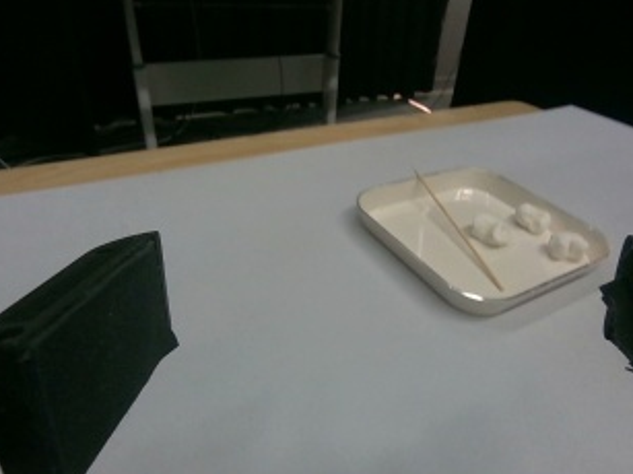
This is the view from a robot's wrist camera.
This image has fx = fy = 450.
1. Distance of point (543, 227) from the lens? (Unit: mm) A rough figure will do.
348
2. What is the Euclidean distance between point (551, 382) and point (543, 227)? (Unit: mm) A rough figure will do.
155
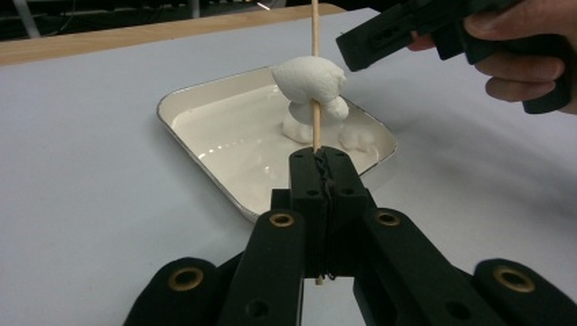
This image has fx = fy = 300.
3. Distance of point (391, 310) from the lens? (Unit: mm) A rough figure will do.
60
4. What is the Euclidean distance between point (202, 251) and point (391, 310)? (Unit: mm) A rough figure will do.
127
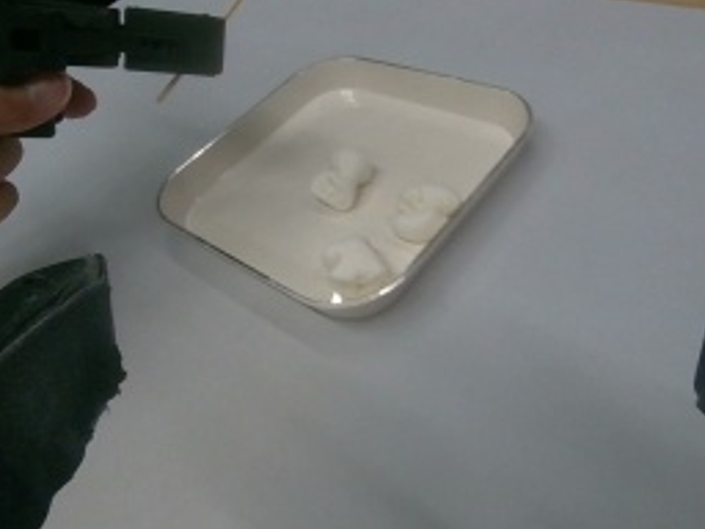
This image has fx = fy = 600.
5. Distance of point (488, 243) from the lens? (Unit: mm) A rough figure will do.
255
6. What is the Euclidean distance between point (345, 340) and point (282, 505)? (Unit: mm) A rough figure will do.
67
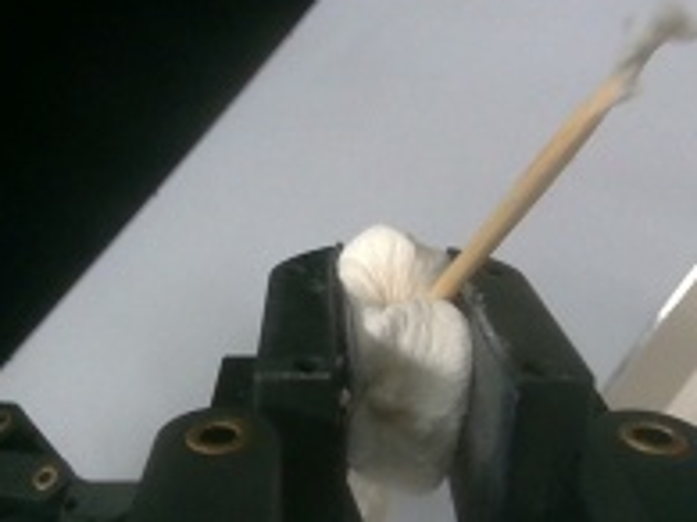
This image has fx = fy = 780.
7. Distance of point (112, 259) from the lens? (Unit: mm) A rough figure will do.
430
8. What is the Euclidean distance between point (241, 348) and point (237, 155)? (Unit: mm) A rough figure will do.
131
